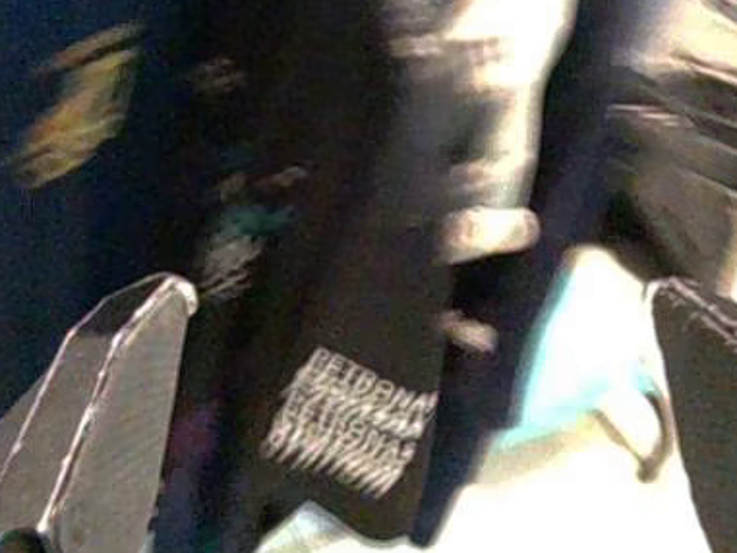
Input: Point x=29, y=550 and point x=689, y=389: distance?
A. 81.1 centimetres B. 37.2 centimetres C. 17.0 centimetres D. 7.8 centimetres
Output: D. 7.8 centimetres
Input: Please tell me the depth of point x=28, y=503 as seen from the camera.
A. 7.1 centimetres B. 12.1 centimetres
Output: A. 7.1 centimetres
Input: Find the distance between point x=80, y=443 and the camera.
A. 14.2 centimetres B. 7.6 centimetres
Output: B. 7.6 centimetres
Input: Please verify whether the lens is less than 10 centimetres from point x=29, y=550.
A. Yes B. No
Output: A. Yes
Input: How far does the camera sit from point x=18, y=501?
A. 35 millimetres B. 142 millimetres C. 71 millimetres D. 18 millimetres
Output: C. 71 millimetres
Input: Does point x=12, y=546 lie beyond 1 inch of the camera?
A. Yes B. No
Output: A. Yes
